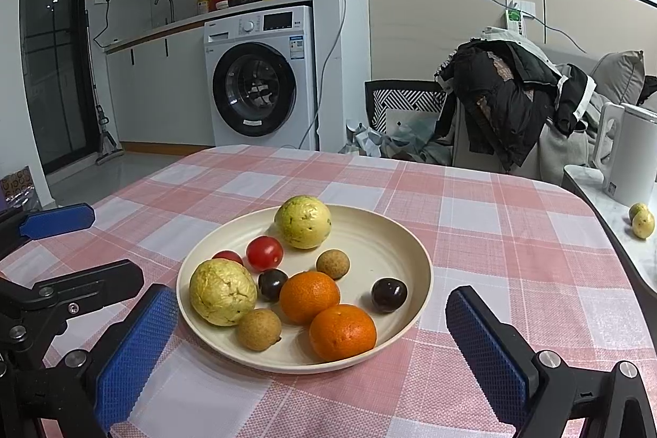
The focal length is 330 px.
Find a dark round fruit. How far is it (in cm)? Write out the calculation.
Pixel: (390, 293)
Endpoints: (371, 295), (407, 295)
Size in pixels = 407 − 371 = 36 px
Physical size ≈ 2.5 cm
Depth = focal length × physical size / size in pixels = 330 × 2.5 / 36 = 22.9 cm
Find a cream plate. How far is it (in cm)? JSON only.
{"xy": [381, 248], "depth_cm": 28.2}
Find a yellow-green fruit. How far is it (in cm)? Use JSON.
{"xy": [224, 291], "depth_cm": 19.5}
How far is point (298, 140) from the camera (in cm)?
185.4
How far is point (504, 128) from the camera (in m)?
0.910
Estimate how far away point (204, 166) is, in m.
0.541
